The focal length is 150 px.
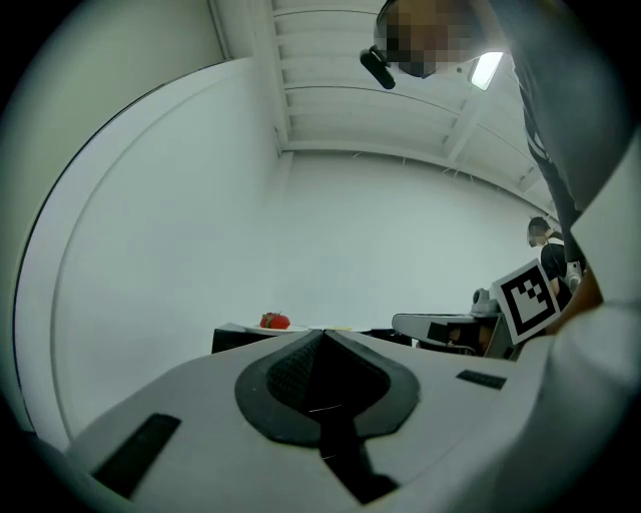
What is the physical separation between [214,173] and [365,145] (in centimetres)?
152.1

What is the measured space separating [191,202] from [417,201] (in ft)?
5.840

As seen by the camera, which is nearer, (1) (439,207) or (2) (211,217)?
(2) (211,217)

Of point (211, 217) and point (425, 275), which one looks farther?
point (425, 275)

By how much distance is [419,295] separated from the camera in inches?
41.49

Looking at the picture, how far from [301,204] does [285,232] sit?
31.2 cm

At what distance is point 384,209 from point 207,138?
4.542 ft

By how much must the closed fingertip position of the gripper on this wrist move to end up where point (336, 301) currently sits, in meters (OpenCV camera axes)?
(0.089, 0.267, 0.927)

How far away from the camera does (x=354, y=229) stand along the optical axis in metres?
1.236

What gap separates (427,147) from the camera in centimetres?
141.5

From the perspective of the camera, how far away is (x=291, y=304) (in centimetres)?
101.7

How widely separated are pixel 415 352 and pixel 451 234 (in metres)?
1.724

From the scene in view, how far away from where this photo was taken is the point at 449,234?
48.77 inches

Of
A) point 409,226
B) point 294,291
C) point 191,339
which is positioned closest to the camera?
point 191,339

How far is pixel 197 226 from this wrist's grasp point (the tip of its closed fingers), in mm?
736

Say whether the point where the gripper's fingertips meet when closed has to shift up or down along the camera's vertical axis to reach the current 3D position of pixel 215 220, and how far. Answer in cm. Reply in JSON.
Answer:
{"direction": "up", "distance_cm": 23.1}

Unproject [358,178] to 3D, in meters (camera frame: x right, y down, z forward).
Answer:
(0.370, -0.795, 1.444)

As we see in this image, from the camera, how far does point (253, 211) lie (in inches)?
42.45

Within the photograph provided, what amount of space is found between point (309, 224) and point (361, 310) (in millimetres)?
778

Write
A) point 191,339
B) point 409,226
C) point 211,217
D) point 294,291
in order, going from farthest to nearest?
point 409,226, point 294,291, point 211,217, point 191,339

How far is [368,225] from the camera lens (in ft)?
4.106

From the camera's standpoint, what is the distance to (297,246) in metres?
1.169

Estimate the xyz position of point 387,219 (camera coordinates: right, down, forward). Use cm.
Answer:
(58.2, -32.2, 127.9)

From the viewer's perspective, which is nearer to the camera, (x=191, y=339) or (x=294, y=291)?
(x=191, y=339)

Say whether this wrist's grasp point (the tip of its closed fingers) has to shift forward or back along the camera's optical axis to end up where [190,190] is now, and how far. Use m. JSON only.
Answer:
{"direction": "forward", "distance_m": 0.378}

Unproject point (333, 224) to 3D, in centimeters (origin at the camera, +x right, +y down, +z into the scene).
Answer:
(9.0, -25.8, 124.9)

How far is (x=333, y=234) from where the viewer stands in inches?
47.87
